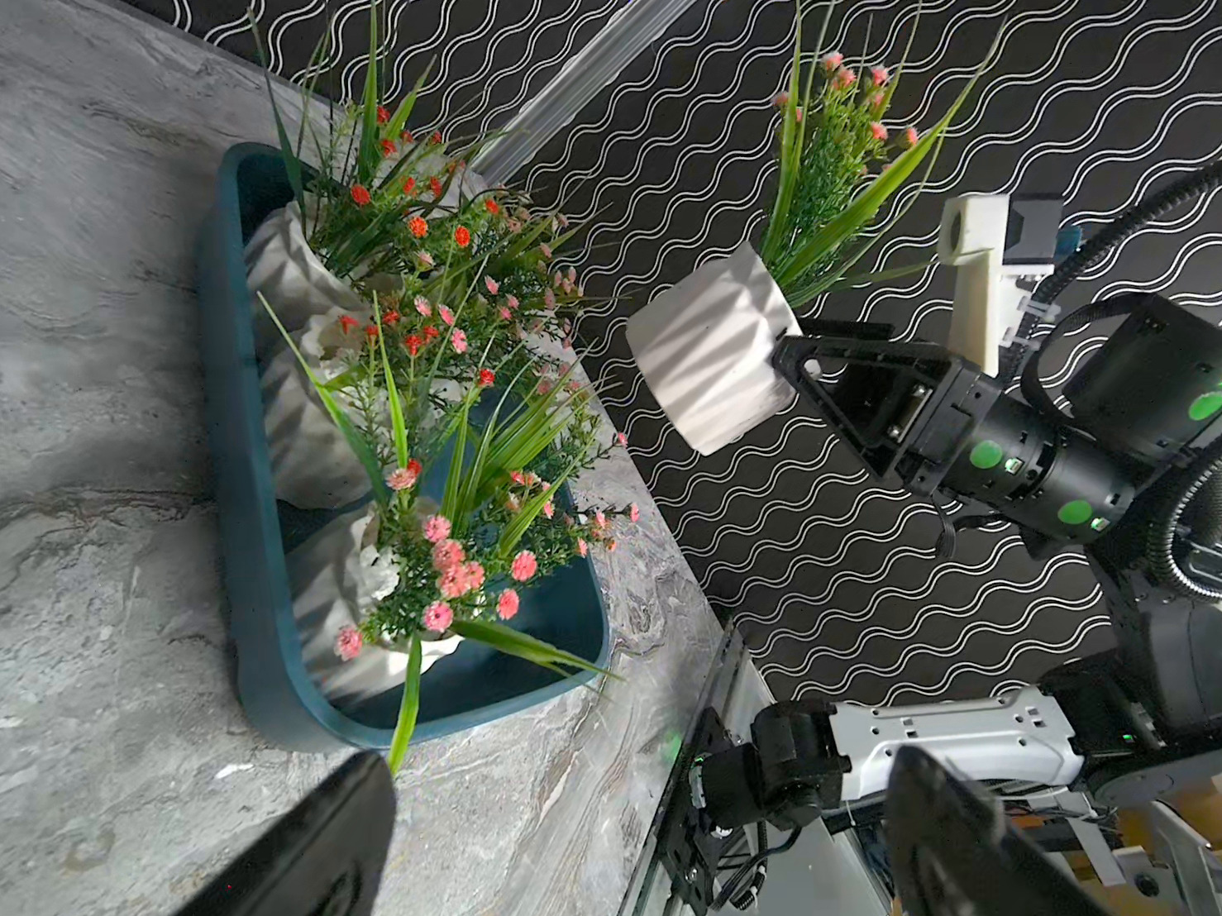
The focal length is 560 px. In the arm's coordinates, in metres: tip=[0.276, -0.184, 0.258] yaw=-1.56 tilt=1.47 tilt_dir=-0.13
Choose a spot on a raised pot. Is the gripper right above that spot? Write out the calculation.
Raised pot: pixel (707, 360)
Where the gripper would land: below the image
Error right in the image: about 0.049 m
Error up in the image: about 0.223 m
Image right, in the arm's axes = (cos(yaw), sin(yaw)) = (cos(-1.56), sin(-1.56)) = (0.011, -1.000)
Image up, in the arm's axes = (-sin(yaw), cos(yaw)) = (1.000, 0.011)
Move = error right * image right + error up * image up = 0.049 * (0.011, -1.000) + 0.223 * (1.000, 0.011) = (0.224, -0.047) m
New position = tip + move = (0.276, -0.184) + (0.224, -0.047) = (0.500, -0.231) m
Distance to move = sqrt(0.224^2 + (-0.047)^2) = 0.229 m
Lined up (within 0.02 m)? 0.229 >= 0.02, so no
